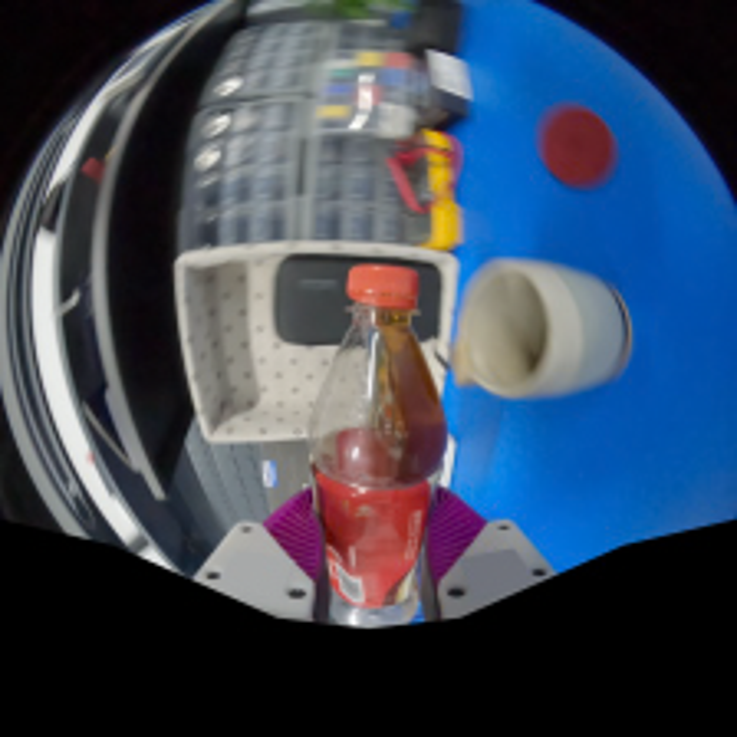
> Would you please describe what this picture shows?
A gripper holds a partly filled plastic bottle with a red cap and label, with a pale basket, a keyboard-like grey item and a blue surface with a mug behind it.
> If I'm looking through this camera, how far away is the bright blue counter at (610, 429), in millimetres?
154 mm
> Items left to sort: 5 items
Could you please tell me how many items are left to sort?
5 items are left.
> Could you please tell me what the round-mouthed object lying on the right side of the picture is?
It is a white or cream-coloured mug.
